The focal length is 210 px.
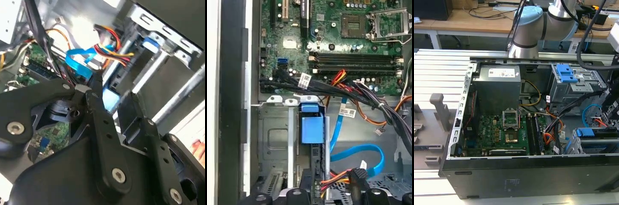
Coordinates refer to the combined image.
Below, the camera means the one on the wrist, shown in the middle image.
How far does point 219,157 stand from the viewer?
0.622ft

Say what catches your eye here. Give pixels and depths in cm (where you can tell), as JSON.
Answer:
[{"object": "cage", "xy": [276, 137], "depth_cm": 36.1}, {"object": "motherboard", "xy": [352, 21], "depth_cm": 35.4}, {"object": "blue flat wire", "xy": [364, 147]}]

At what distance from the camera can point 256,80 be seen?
0.32 metres

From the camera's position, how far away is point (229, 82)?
0.19m

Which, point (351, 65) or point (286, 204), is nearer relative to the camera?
point (286, 204)

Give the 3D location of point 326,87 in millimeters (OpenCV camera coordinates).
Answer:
(23, -20, 279)

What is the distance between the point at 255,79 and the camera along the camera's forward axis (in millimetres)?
311

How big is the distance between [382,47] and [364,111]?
11.6 centimetres

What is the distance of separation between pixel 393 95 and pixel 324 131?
19.9cm

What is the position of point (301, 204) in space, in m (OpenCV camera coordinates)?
(-0.004, 0.048, 0.098)

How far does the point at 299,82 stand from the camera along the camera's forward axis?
0.28 metres

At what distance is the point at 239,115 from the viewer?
0.628ft

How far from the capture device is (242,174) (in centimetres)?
19.5

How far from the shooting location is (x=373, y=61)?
34.8 centimetres

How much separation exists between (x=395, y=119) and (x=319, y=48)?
16.8 centimetres

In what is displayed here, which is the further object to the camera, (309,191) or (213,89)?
(213,89)

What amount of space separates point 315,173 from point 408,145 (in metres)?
0.12

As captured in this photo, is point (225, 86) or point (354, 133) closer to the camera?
point (225, 86)
